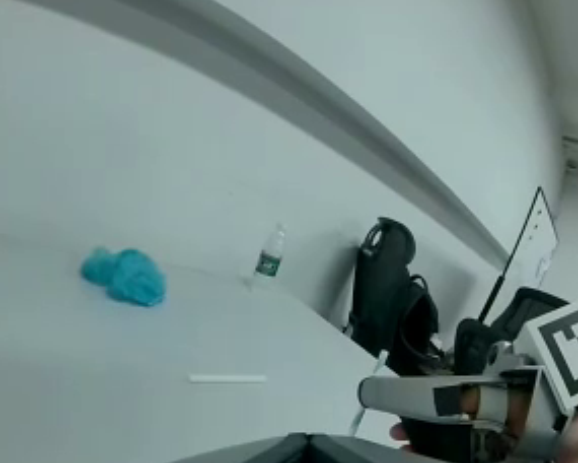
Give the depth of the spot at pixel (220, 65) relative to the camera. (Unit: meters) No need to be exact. 0.96 meters
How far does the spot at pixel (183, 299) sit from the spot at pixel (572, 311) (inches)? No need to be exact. 27 inches
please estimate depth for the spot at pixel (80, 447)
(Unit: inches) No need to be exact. 8 inches
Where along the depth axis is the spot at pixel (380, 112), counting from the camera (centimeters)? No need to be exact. 120 centimeters
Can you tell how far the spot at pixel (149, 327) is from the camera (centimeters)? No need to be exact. 49 centimeters
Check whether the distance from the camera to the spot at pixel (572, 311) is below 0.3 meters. yes
